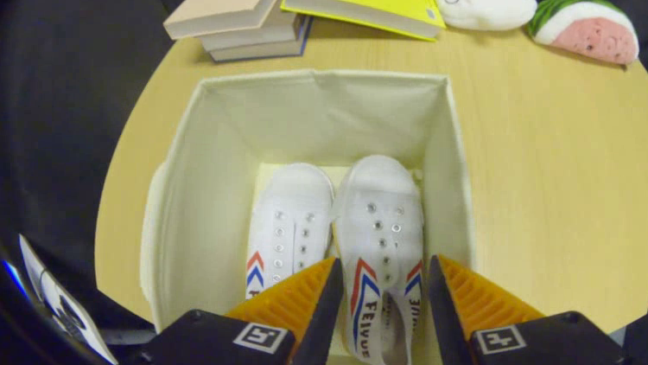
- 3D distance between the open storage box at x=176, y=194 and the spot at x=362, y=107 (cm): 16
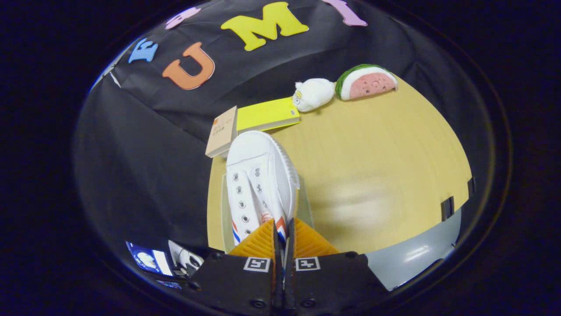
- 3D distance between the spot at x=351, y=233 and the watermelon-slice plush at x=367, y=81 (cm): 59
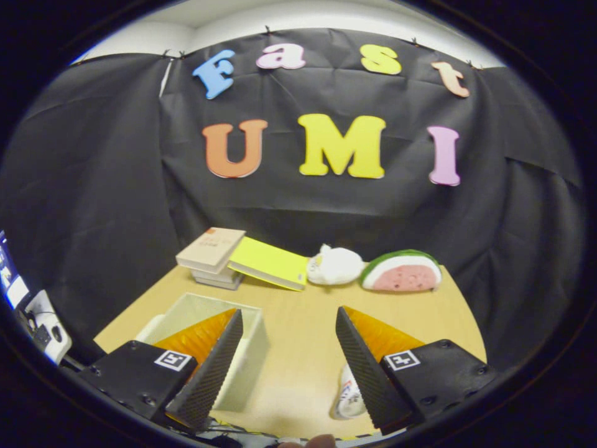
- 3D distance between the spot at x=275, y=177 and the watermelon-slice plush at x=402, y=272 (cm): 62
